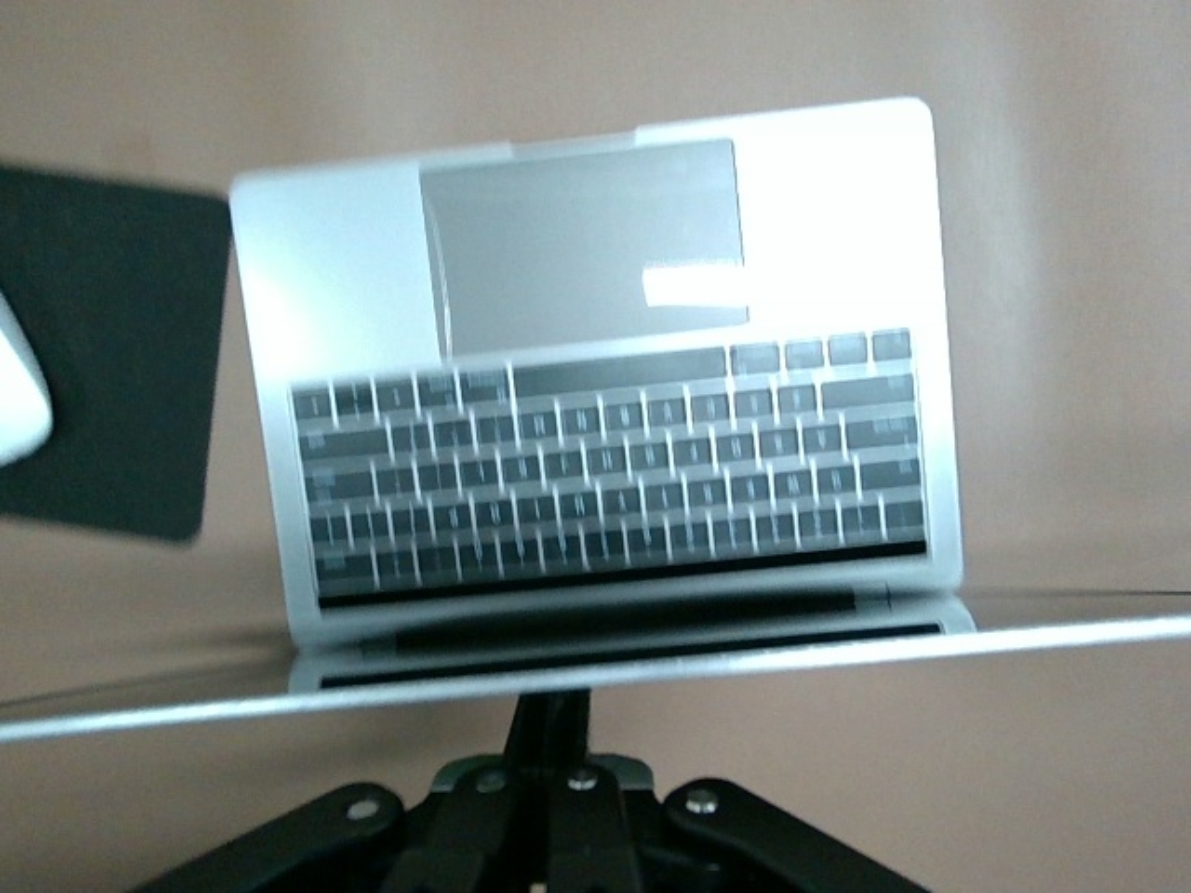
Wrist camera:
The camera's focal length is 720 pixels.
From which side of the photo should a sideways-moving cover start so that the mouse at (26, 417) stays visible longer than the laptop at (626, 371), right or left?
(A) left
(B) right
Answer: B
If a sideways scanning beam hits the mouse at (26, 417) after the laptop at (626, 371), is it travelling toward the left or right?
(A) right
(B) left
Answer: B
